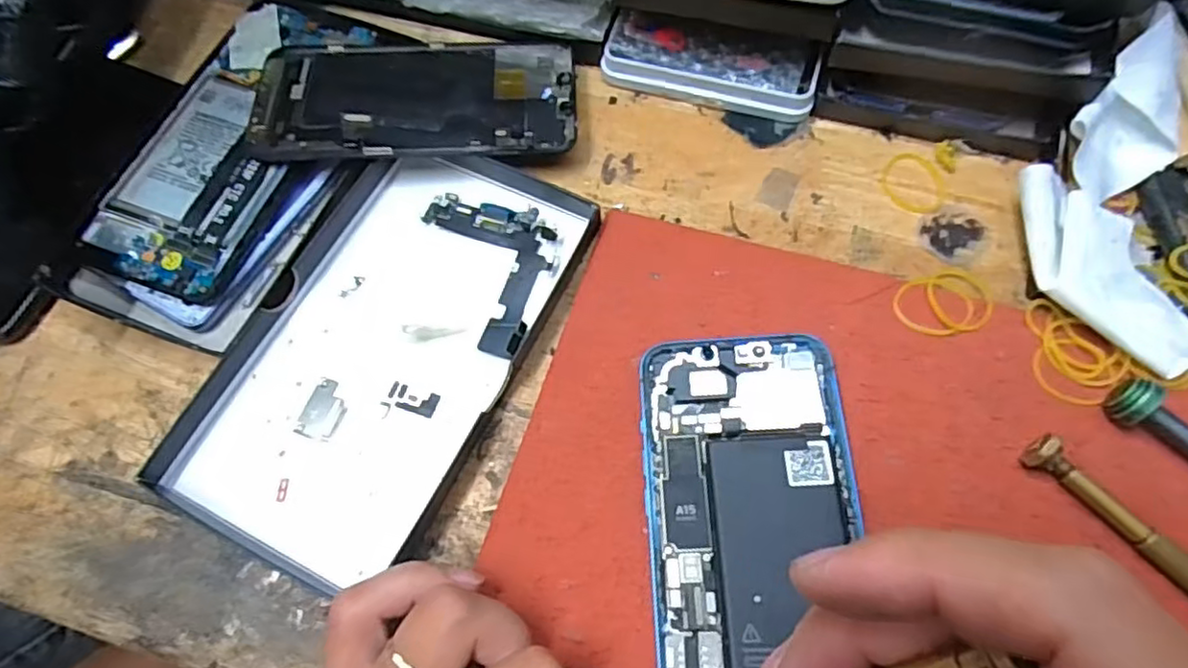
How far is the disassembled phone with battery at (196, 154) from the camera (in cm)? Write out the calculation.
Endpoints: (321, 11), (138, 285)
True size ≈ 14.6 cm
Size in pixels = √((321 − 138)² + (285 − 11)²) = 329 px
Focal length ≈ 660 px
Depth = focal length × true size ÷ size in pixels = 660 × 14.6 ÷ 329 = 29.3 cm
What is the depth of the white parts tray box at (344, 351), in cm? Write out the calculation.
Endpoints: (495, 160), (257, 554)
True size ≈ 18.6 cm
Size in pixels = √((495 − 257)² + (554 − 160)²) = 460 px
Depth = focal length × true size ÷ size in pixels = 660 × 18.6 ÷ 460 = 26.7 cm
